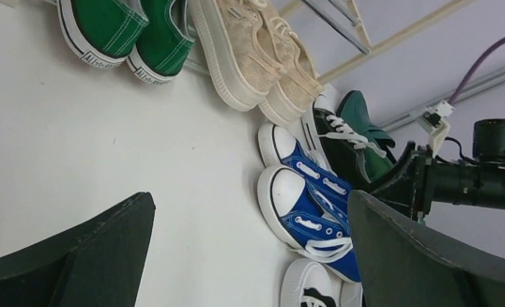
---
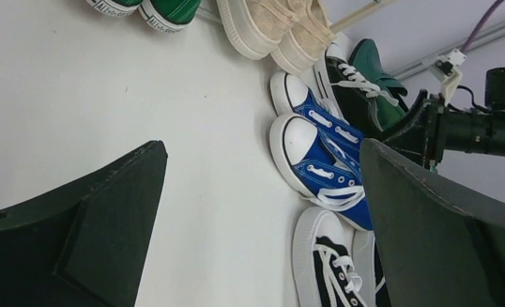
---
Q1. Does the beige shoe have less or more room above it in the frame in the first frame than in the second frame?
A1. more

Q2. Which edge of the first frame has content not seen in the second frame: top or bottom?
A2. top

